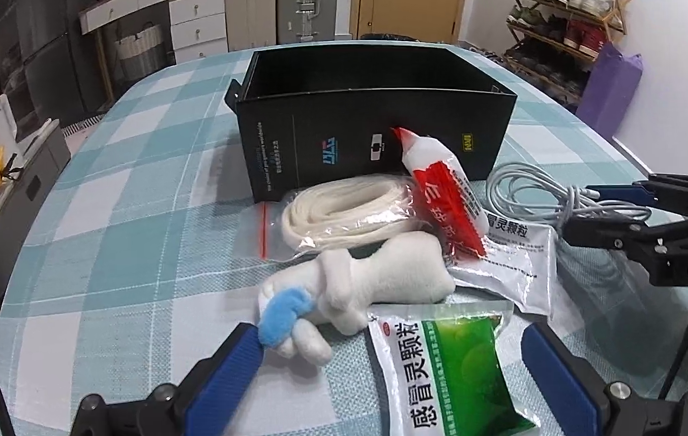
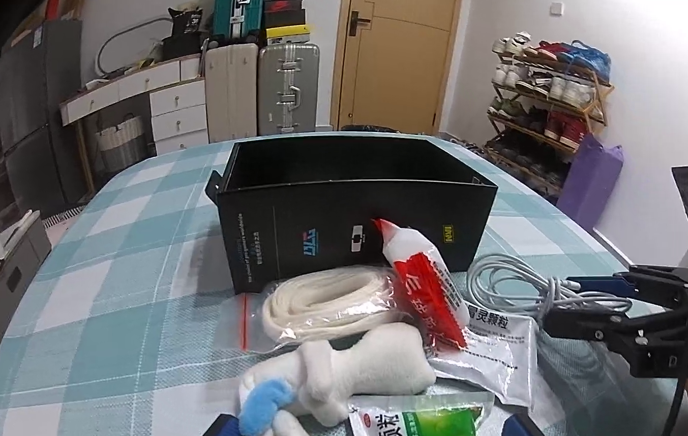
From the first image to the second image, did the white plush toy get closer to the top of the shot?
no
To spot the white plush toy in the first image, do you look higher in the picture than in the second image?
yes
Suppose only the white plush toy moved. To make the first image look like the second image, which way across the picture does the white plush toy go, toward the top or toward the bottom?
toward the bottom
